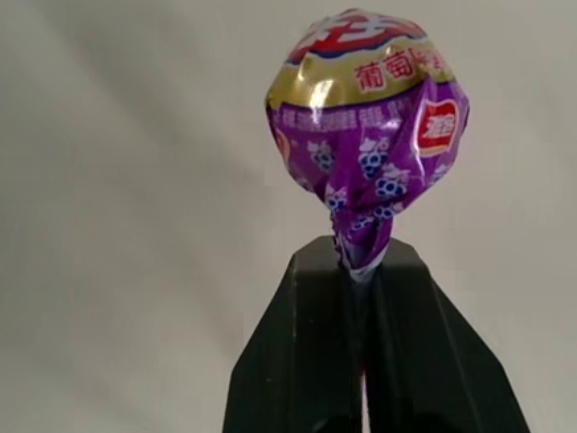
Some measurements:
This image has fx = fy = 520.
please estimate depth for the purple lollipop at column 367, row 129
In cm, please. Leave out the unit.
6.9
At what distance from the camera does pixel column 396, row 270 appear? In cm, please. Leave out the unit.
7.8
Camera-to-pixel column 312, row 44 range? In cm, please. Leave out the unit.
7.5
how far is pixel column 312, row 44 from the purple lollipop at column 367, row 129 in real life
In cm, please. Leave out the unit.
1.6
How far into the scene is pixel column 324, row 299, counting from the camera? In cm, please. Leave out the unit.
7.5
